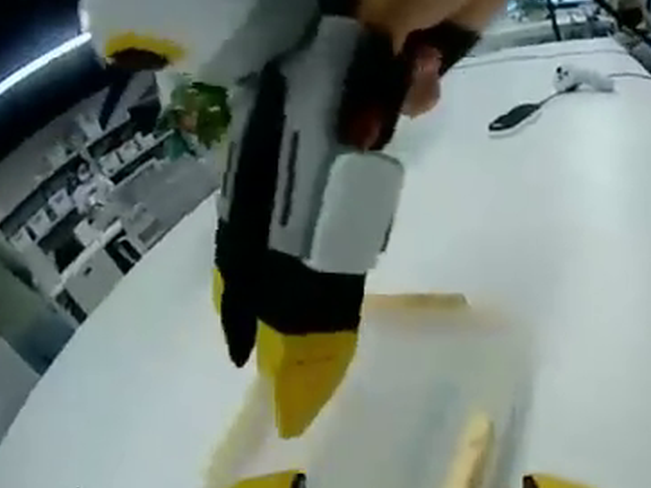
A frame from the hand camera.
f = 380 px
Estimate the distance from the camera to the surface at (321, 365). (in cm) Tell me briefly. Roughly 10.9cm from the viewpoint.
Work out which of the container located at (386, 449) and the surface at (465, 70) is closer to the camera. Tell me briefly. The nearer one is the container located at (386, 449).
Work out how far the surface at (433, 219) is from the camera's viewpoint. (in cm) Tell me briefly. It's about 38.2cm away.
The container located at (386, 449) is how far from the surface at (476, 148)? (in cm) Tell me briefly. Approximately 43.9cm.
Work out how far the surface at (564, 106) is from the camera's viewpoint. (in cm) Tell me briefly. It's 51.4cm away.
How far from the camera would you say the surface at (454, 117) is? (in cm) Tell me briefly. 67.8cm from the camera.
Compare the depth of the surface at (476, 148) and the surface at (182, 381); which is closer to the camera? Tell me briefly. The surface at (182, 381) is nearer the lens.
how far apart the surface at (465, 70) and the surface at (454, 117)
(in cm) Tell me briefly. Approximately 62.8cm.
